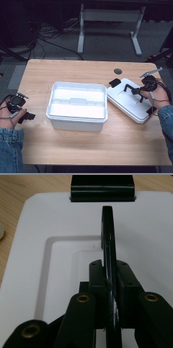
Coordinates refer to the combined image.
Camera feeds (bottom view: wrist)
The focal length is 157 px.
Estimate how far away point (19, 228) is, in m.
0.19
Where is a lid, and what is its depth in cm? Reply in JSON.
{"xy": [164, 247], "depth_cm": 17.4}
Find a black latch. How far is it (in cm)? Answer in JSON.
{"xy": [102, 189], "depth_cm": 18.4}
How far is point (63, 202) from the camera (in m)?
0.20
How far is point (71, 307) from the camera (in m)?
0.06
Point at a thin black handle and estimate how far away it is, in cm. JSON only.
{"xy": [107, 232], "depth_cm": 9.6}
